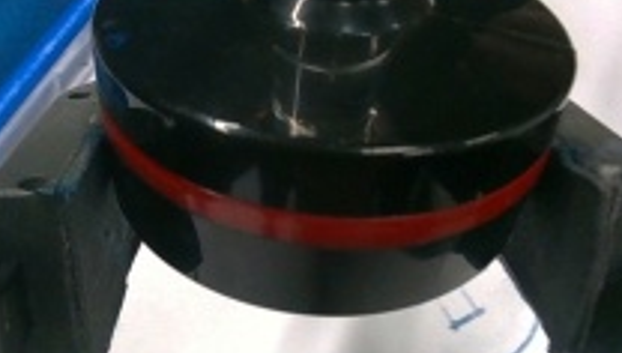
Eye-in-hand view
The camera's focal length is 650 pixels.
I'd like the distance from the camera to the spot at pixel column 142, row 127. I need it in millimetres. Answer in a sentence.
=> That's 67 mm.
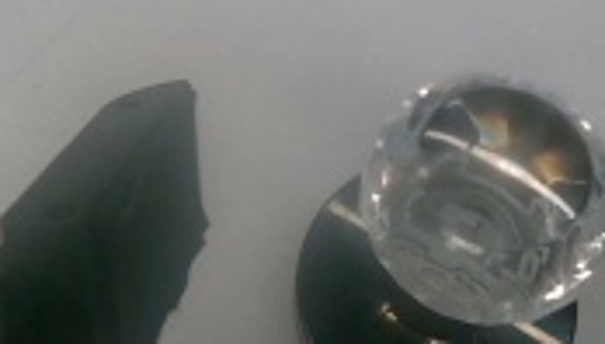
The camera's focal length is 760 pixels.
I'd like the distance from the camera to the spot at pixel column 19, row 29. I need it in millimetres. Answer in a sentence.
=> That's 190 mm.
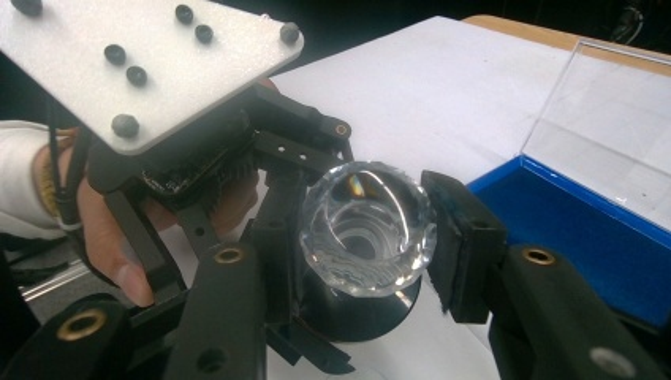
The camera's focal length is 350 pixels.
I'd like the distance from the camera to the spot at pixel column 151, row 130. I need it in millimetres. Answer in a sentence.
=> That's 85 mm.
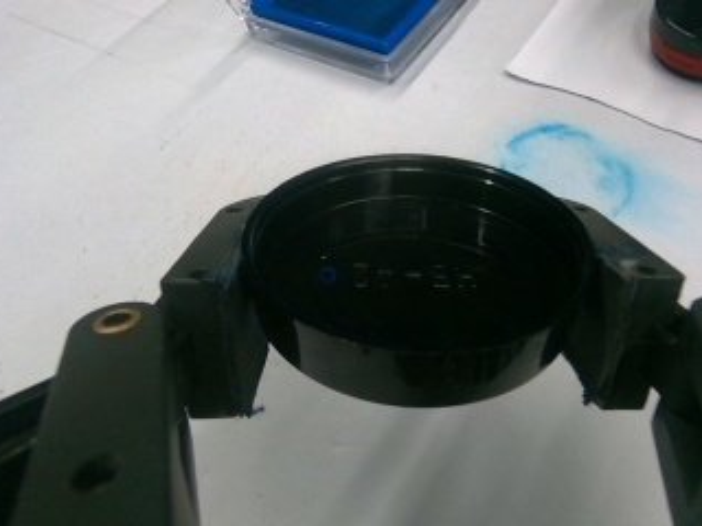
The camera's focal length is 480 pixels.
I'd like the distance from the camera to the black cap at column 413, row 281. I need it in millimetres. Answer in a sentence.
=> That's 83 mm.
